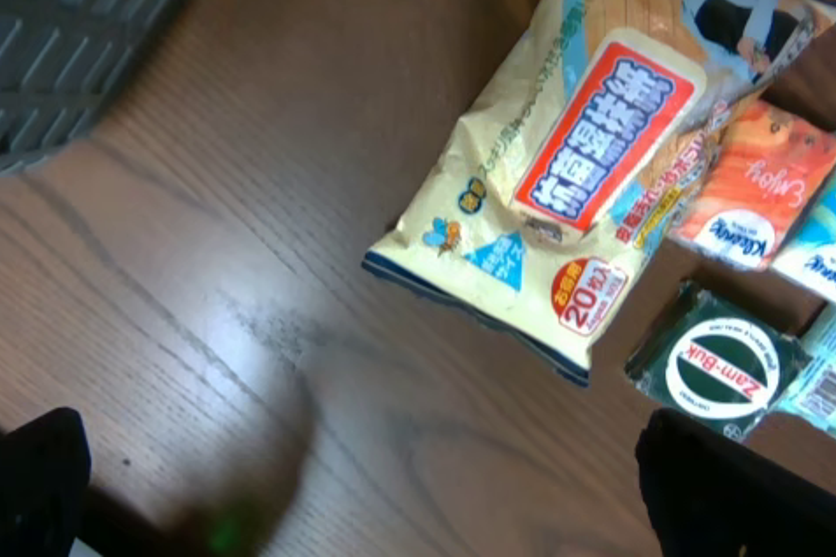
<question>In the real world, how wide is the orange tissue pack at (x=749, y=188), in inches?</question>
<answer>About 1.9 inches across.</answer>
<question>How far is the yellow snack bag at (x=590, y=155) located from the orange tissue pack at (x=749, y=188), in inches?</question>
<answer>About 3.1 inches apart.</answer>
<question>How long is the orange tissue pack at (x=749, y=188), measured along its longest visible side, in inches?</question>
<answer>close to 2.9 inches</answer>
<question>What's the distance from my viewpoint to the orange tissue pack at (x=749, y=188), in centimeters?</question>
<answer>26.8 centimeters from the camera.</answer>
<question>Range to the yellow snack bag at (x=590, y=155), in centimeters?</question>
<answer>Roughly 26.6 centimeters.</answer>
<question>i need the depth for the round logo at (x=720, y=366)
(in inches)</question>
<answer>The round logo at (x=720, y=366) sits about 11.4 inches away.</answer>
